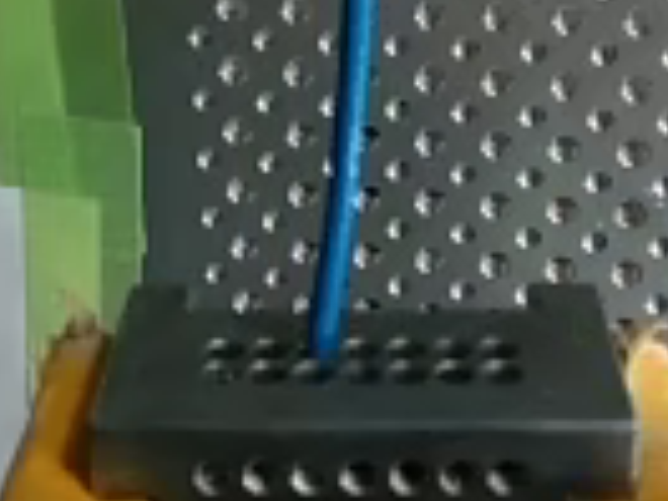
What's the range from the camera to point (640, 68)?
A. 22 cm B. 172 cm C. 86 cm D. 43 cm
D
Quick one: depth of point (306, 43)?
A. 11 cm B. 23 cm C. 45 cm D. 89 cm
C
how far away is point (123, 199) from the camera in this shot
A. 11 cm B. 49 cm C. 100 cm D. 24 cm
B
how far is point (108, 301) from point (306, 43) in real life
A. 12 cm B. 25 cm C. 3 cm D. 5 cm
A
camera to point (240, 199) distance pls
A. 29 cm B. 48 cm
B
I need the actual distance from point (594, 270) to point (640, 68), not the on-screen one.
A. 14 cm B. 7 cm
B
Report the point-to-point distance between point (640, 169) and point (123, 199).
A. 16 cm B. 8 cm C. 4 cm
A
Let me know the depth of point (108, 301).
A. 51 cm B. 24 cm C. 12 cm
A
